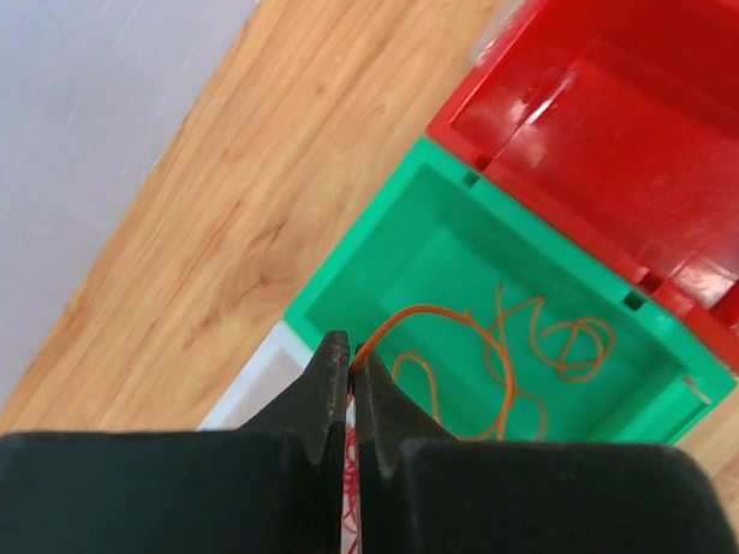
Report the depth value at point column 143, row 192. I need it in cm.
about 43.7 cm
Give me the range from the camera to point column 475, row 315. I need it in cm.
about 31.4 cm
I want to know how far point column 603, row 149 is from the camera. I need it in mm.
about 296 mm
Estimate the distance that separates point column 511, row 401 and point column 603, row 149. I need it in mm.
about 152 mm
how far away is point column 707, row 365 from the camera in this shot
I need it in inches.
about 8.8 in
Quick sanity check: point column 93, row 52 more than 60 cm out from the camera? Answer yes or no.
no
